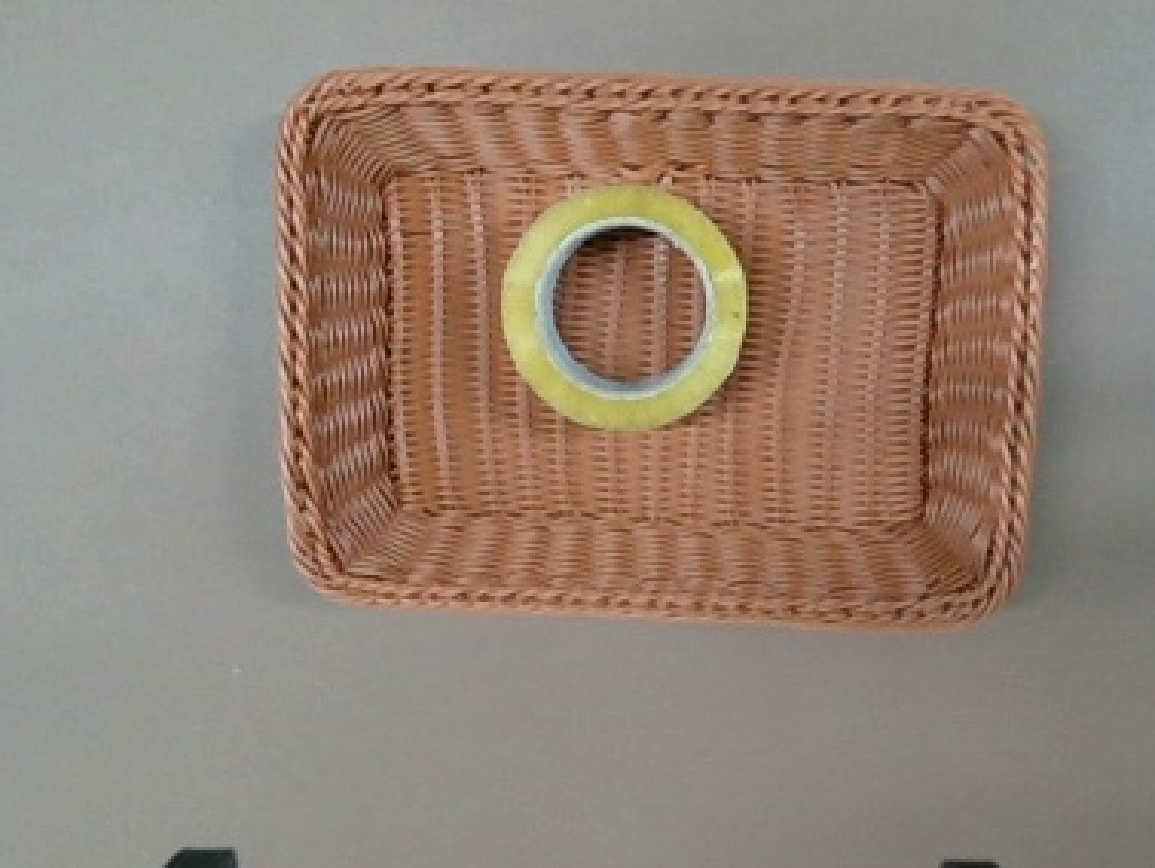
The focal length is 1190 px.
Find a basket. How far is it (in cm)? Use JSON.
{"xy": [343, 340], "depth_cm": 57.1}
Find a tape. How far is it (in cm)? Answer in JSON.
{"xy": [624, 304], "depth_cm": 59.1}
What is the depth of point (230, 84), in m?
0.58
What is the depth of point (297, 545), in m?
0.56
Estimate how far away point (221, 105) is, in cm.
58.4
